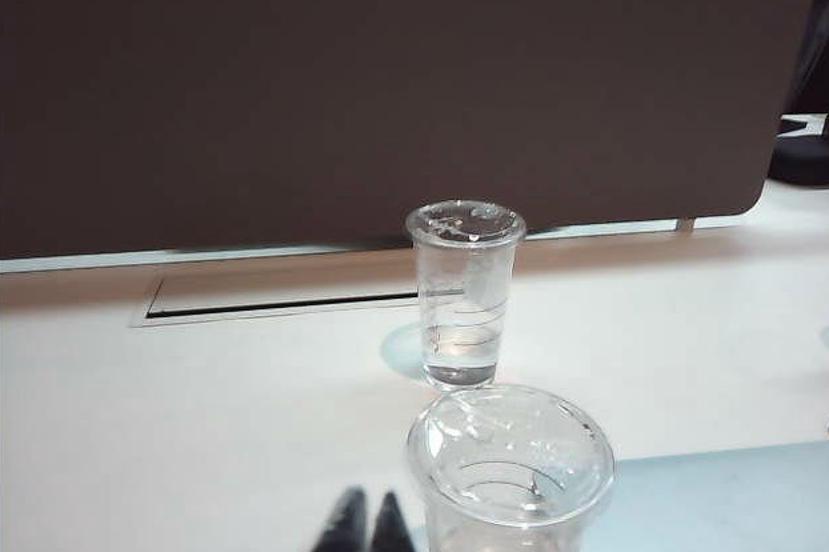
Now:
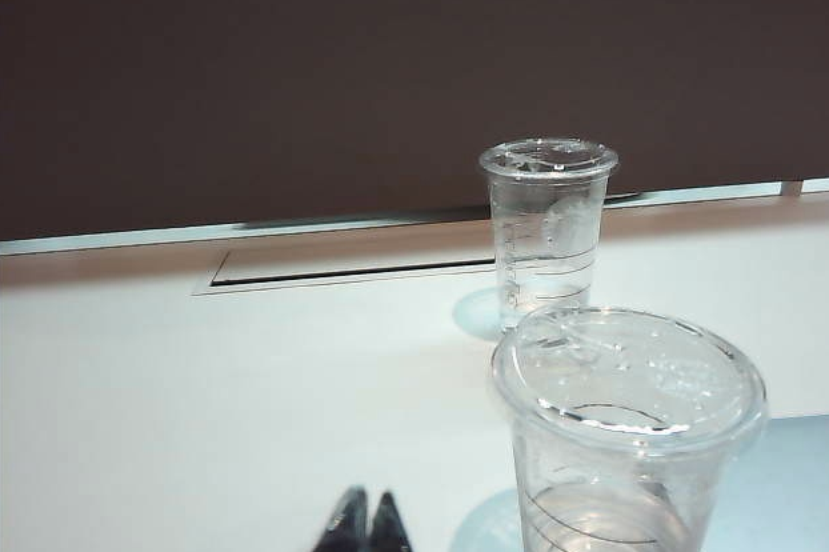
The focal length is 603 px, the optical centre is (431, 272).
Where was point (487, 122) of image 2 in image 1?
[415, 162]
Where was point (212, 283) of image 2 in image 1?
[148, 314]
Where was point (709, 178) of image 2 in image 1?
[614, 215]
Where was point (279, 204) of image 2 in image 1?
[214, 234]
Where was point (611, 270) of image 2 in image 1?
[523, 305]
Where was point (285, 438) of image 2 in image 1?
[224, 479]
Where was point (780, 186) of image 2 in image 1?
[675, 222]
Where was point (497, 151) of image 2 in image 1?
[422, 215]
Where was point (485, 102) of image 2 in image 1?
[414, 144]
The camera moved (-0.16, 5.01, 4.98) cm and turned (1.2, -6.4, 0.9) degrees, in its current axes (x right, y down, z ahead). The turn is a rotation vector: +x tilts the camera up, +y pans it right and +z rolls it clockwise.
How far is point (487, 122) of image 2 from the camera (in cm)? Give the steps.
Same point in image 1: (415, 162)
Lens distortion: small
Without the rotation = (415, 162) rotated by (-1.2, 6.4, -0.9) degrees = (481, 174)
Disparity in y = 174 - 122 = 52 px
Pixels from centre = 174 - 272 = -98 px
Depth = (focal length × move down - pixels from centre × move ahead) / disparity = (603 × 5.01 - (-98) × 4.98) / 52 = (3021.03 - (-488.04)) / 52 = 3509.07 / 52 = 67.5 cm
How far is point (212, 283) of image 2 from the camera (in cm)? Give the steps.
Same point in image 1: (148, 314)
Lens distortion: small
Without the rotation = (148, 314) rotated by (-1.2, 6.4, -0.9) degrees = (227, 328)
Disparity in y = 328 - 283 = 45 px
Pixels from centre = 328 - 272 = 56 px
Depth = (focal length × move down - pixels from centre × move ahead) / disparity = (603 × 5.01 - 56 × 4.98) / 45 = (3021.03 - 278.88) / 45 = 2742.15 / 45 = 60.9 cm
